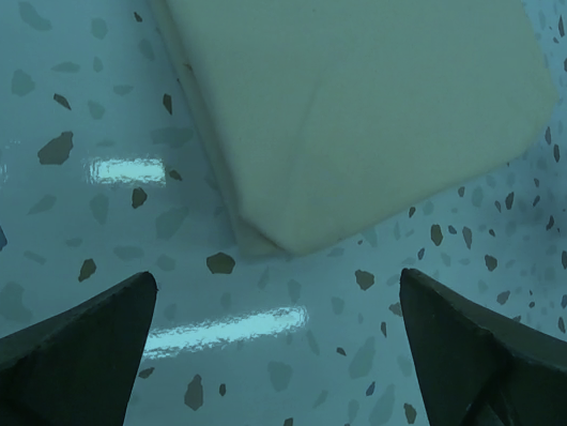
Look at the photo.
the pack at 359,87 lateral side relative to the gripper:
right
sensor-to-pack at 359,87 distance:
256 millimeters
